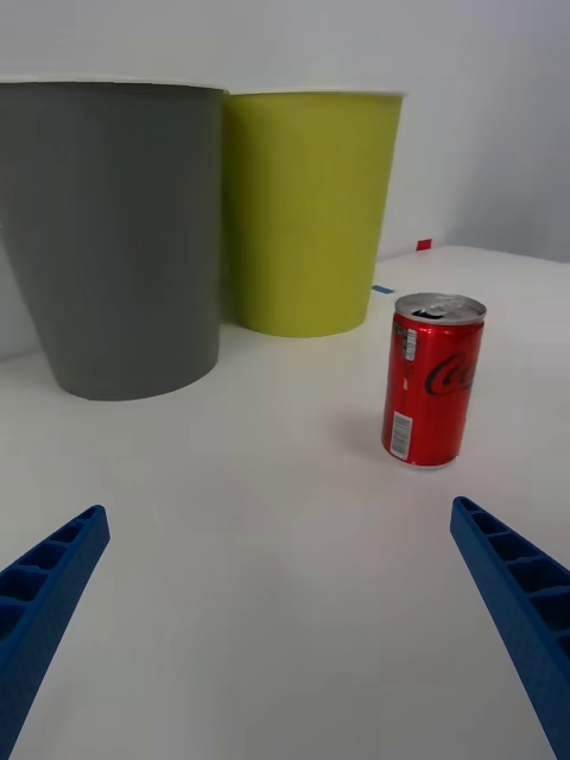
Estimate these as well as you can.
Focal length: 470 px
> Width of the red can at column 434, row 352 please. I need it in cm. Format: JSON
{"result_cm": 5}
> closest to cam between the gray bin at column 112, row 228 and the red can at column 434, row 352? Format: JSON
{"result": "red can"}
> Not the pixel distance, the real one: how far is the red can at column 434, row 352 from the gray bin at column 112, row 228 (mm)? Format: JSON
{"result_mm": 229}
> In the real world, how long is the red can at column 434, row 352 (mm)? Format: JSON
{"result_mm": 109}
